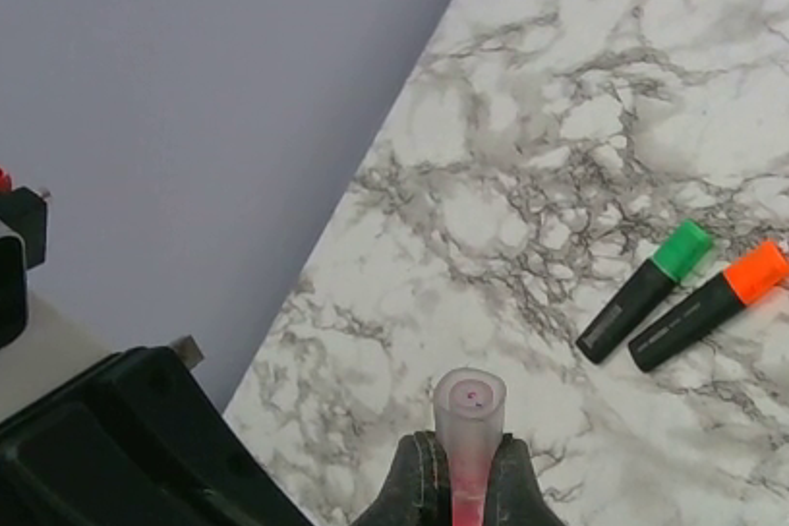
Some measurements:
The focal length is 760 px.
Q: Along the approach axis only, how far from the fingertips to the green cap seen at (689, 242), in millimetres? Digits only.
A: 271
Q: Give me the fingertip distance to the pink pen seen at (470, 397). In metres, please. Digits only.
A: 0.022
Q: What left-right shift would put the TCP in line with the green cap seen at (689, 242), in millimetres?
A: 120 to the right
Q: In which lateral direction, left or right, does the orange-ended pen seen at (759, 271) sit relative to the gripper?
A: right
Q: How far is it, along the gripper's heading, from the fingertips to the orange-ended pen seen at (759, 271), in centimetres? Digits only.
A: 23.1
